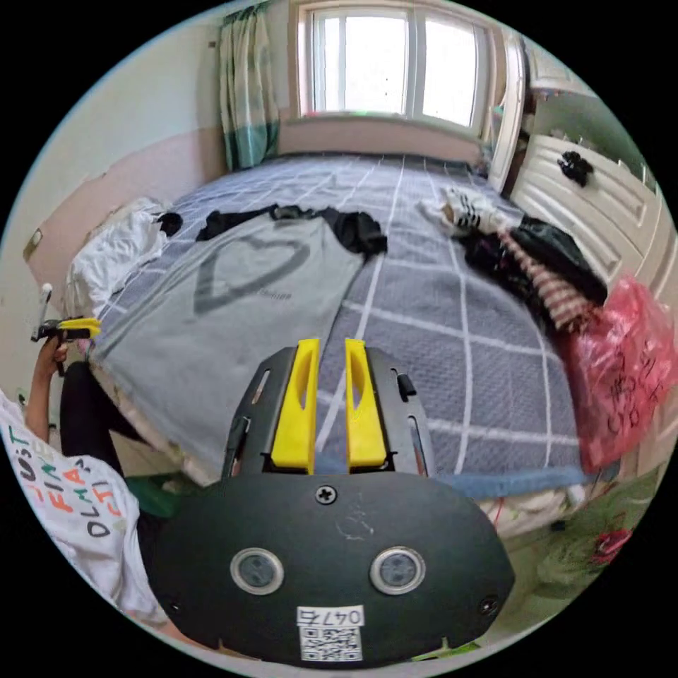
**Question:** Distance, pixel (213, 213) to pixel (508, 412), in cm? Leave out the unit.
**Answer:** 100.9

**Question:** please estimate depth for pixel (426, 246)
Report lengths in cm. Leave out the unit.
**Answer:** 48.1

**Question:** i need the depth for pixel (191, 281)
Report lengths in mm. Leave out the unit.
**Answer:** 412

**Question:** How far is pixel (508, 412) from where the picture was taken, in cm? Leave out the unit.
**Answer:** 24.1

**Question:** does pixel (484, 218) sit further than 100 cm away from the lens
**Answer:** no

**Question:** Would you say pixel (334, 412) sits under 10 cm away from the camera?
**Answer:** no

